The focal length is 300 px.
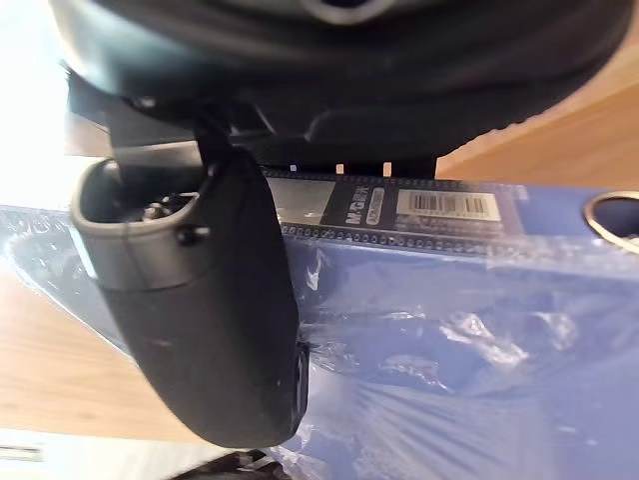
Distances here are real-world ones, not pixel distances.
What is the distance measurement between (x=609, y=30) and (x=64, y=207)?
0.423ft

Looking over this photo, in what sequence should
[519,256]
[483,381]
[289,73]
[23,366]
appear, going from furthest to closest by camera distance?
[23,366], [483,381], [519,256], [289,73]

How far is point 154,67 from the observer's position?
0.041 metres

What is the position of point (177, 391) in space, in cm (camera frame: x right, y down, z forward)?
(-3.2, 3.2, 6.5)

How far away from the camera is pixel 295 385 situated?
3.12 inches

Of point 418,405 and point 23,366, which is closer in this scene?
point 418,405

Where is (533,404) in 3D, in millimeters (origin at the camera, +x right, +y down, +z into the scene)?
(66, 51, 96)

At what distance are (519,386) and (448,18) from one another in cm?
10.0

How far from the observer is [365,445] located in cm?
12.8

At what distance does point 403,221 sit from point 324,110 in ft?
0.124

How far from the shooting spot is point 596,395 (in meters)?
0.090

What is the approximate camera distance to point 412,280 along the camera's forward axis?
75mm

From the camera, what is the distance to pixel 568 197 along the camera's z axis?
0.254 ft

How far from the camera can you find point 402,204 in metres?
0.085

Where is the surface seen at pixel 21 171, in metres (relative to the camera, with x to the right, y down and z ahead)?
(-0.114, -0.027, 0.111)

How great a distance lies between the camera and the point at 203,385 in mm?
64

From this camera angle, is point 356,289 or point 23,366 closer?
point 356,289

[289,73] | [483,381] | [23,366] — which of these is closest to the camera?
[289,73]

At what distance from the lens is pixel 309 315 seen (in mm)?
89

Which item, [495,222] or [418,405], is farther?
[418,405]

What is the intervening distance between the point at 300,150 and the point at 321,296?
0.131ft

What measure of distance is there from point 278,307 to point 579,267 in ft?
0.226

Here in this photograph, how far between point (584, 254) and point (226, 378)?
0.278 feet
